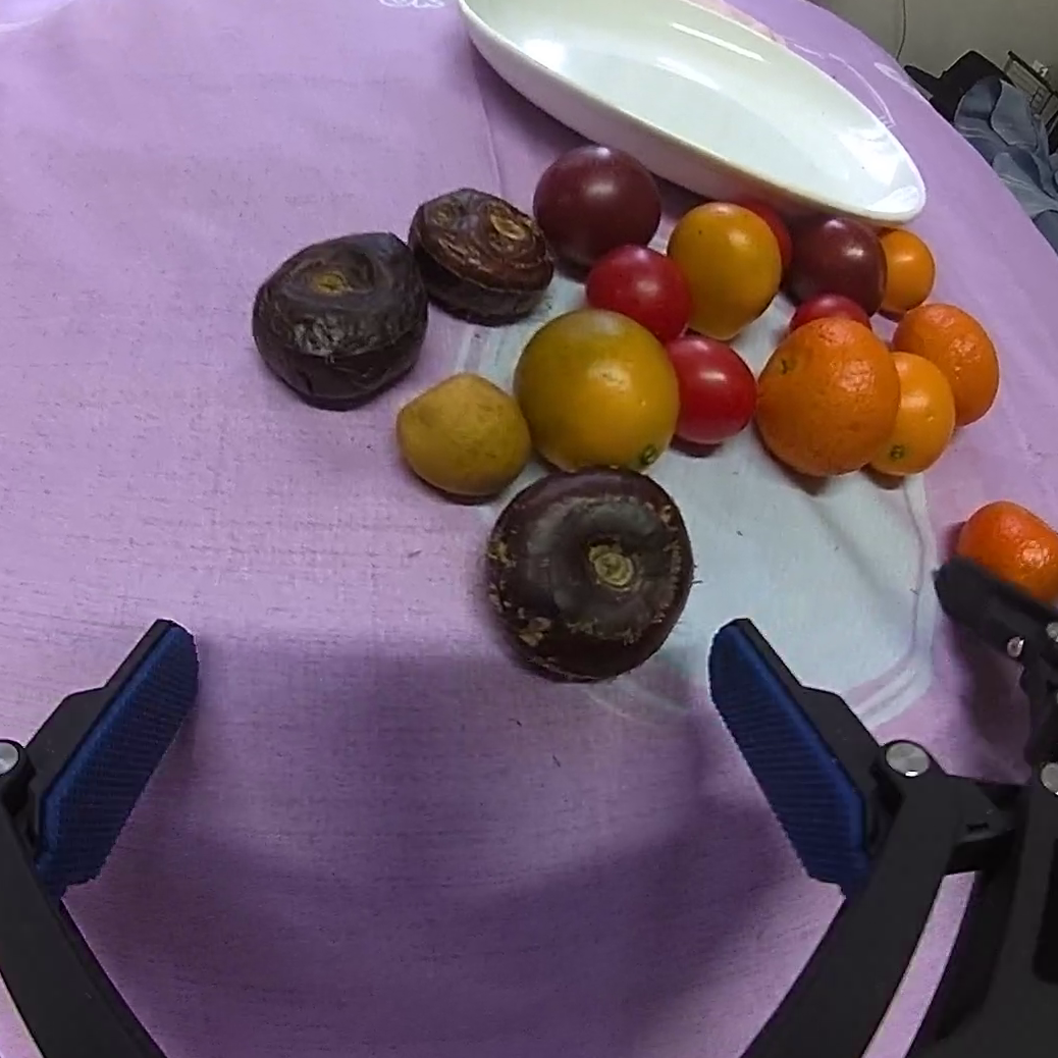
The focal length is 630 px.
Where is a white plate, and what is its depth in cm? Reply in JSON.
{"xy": [650, 73], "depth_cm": 28.2}
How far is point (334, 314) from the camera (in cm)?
13.8
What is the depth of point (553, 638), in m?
0.11
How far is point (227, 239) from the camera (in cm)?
17.7
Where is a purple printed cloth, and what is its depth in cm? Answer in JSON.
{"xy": [407, 869], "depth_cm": 9.9}
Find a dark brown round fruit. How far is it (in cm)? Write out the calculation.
Pixel: (588, 552)
Endpoints: (574, 472), (607, 678)
Apparent size = √((607 − 574)² + (678 − 472)²) = 209 px
True size ≈ 4.1 cm
Distance = focal length × true size ÷ apparent size = 630 × 4.1 ÷ 209 = 12.4 cm
